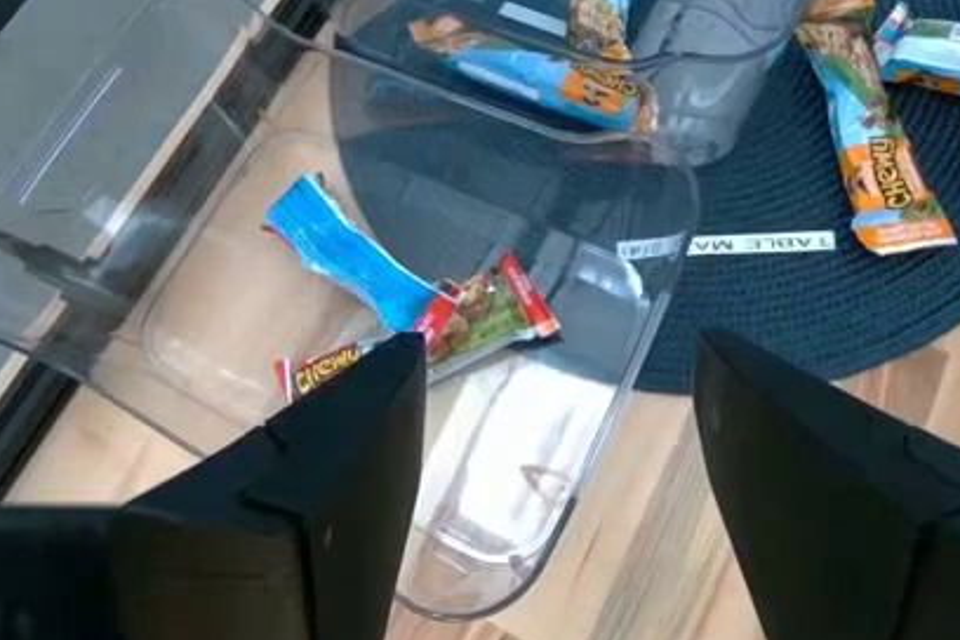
[request] What's the distance from my viewpoint to the blue bar seen at (335, 245) (inches)? Number only.
[reply] 13.8
[request] Right or left: which way to slide the gripper toward the blue bar seen at (335, 245)?
[reply] left
